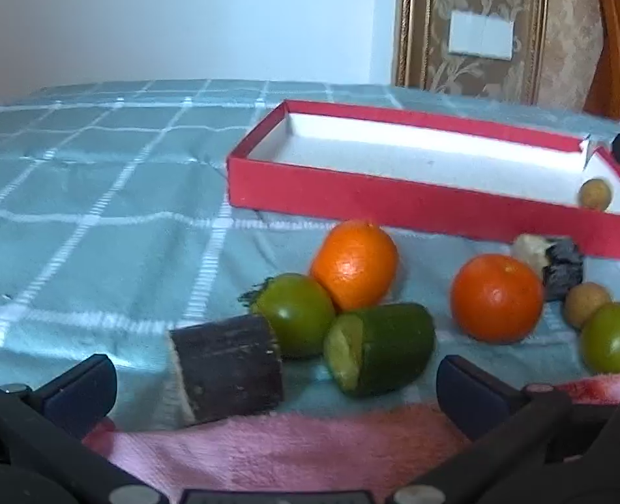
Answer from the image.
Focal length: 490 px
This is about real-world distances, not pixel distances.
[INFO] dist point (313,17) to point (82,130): 60.7 centimetres.
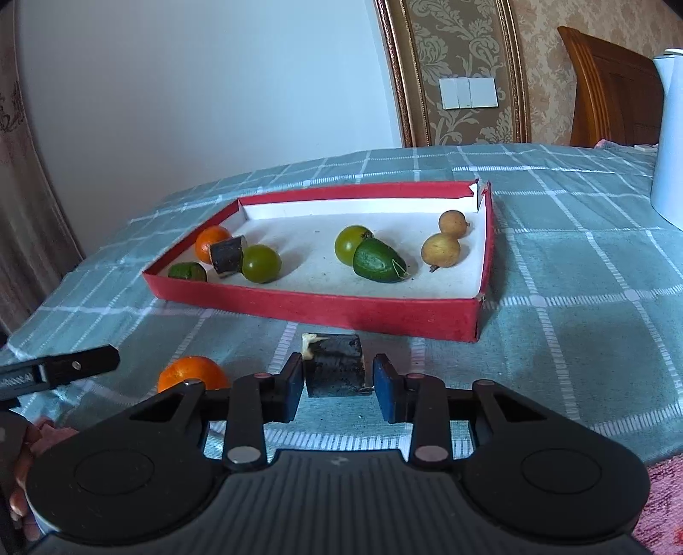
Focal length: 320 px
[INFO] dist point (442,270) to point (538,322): 8.8 centimetres.
